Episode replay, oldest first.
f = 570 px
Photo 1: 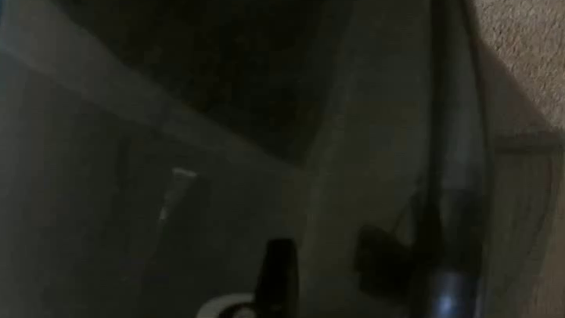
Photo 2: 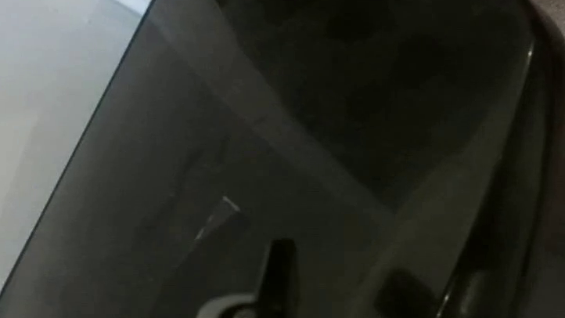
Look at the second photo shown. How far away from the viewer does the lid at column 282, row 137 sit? Around 9.0 inches.
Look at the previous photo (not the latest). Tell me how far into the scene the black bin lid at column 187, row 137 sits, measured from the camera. It's roughly 9.1 inches from the lens.
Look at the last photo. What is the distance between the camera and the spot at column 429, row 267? Its depth is about 6.8 inches.
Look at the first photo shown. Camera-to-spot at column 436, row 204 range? The camera is 7.3 inches from the spot at column 436, row 204.
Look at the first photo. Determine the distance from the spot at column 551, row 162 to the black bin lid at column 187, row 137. It comes to 24.2 inches.
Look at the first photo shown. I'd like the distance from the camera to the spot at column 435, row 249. I'd say 7.3 inches.
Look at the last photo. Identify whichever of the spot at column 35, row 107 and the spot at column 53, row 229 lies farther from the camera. I think the spot at column 35, row 107.
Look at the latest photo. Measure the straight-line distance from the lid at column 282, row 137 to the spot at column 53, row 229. The distance is about 7.8 inches.
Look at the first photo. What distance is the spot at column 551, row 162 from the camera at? About 28.0 inches from the camera.
